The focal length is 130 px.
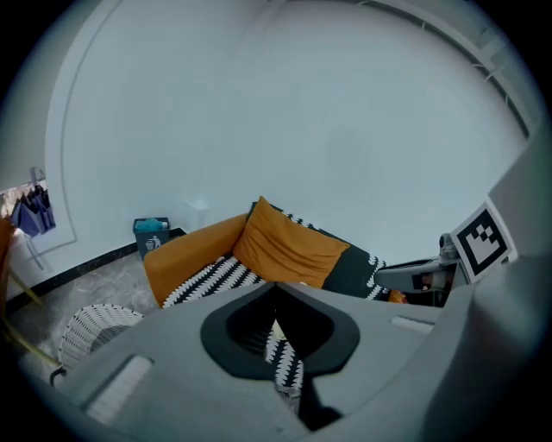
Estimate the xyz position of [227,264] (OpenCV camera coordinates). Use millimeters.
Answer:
(-232, 224, 593)

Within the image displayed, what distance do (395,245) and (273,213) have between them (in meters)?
0.761

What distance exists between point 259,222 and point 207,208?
0.639 metres

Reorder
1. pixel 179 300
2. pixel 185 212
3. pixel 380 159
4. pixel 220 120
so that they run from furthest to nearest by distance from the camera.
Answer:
1. pixel 185 212
2. pixel 220 120
3. pixel 380 159
4. pixel 179 300

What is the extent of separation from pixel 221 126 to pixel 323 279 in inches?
47.77

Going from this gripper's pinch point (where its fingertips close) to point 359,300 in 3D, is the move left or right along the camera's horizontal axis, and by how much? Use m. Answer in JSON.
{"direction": "right", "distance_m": 0.045}

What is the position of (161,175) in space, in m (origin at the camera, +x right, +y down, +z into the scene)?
(-0.772, -0.293, 0.698)

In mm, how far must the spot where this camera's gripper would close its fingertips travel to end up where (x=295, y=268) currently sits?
507

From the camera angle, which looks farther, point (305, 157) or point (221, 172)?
point (221, 172)

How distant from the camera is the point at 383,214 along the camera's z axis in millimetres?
613

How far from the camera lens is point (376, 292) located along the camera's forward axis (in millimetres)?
618

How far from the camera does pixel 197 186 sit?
1.005m

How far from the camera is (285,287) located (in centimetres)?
9.3

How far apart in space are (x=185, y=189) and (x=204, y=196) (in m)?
0.183

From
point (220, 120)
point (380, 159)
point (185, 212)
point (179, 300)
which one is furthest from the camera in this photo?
point (185, 212)

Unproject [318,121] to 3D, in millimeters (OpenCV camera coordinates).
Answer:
(247, -552, 618)

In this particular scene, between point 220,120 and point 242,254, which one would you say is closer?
point 242,254

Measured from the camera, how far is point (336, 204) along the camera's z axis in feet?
2.287

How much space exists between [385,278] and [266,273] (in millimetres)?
520

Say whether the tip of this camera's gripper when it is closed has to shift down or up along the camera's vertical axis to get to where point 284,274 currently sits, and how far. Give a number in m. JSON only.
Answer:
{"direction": "down", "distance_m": 0.208}

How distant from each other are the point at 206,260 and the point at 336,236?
0.708 m

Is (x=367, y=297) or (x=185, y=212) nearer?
(x=367, y=297)

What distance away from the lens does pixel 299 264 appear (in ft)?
1.899

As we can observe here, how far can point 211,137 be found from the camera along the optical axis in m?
0.867

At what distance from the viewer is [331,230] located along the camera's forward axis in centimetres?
73.9

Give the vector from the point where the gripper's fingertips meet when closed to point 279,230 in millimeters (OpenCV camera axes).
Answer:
(14, 4, 497)

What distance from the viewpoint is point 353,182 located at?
0.639m
